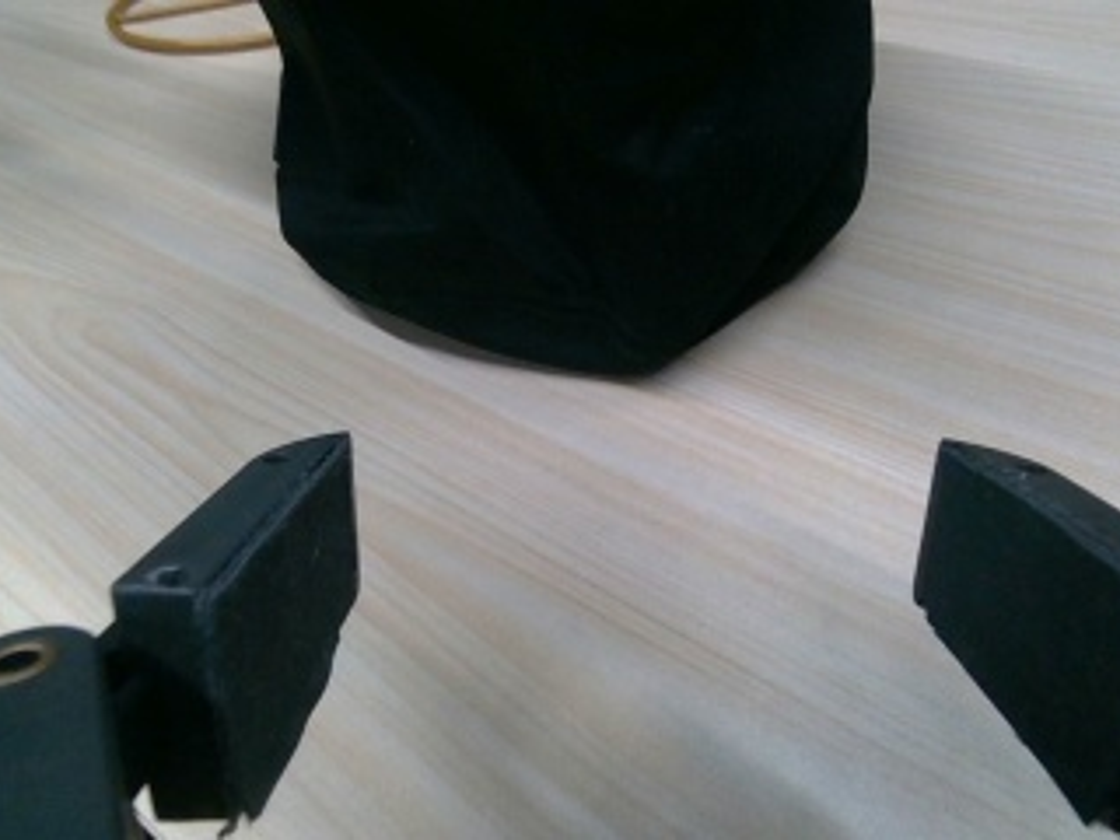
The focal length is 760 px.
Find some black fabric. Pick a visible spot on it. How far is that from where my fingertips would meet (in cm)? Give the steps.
Where the fingertips would meet: at (622, 464), depth ≈ 11.2 cm
Black fabric: at (575, 166), depth ≈ 15.7 cm
Forward = object depth − fingertip depth = 15.7 − 11.2 = 4.5 cm
Right of the fingertips ≈ -0.6 cm
Down from the fingertips ≈ -5.9 cm
Straight-line distance = √(forward² + right² + down²) = √(4.5² + (-0.6)² + (-5.9)²) = 7.4 cm
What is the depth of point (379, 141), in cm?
17.3
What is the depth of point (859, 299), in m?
0.208
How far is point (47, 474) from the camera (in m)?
0.182
